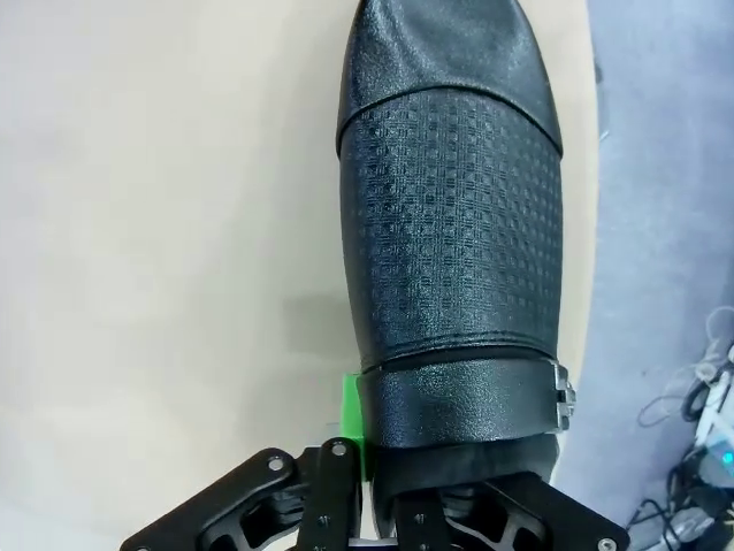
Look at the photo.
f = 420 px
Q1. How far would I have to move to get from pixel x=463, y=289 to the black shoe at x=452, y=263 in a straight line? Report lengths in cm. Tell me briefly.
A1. Approximately 0.7 cm.

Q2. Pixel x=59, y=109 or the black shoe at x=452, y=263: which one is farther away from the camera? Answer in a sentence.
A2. I think pixel x=59, y=109.

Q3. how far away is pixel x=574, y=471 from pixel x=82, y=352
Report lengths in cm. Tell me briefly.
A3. Best guess: 189.9 cm.

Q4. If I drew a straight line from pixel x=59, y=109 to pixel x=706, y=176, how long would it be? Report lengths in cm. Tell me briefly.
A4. Approximately 167.2 cm.

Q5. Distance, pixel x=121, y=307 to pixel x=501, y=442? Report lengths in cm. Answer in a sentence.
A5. I'd say 17.4 cm.

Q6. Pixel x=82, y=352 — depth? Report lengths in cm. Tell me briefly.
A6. Roughly 18.4 cm.

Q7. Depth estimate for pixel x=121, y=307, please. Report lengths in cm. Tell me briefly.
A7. Close to 17.7 cm.

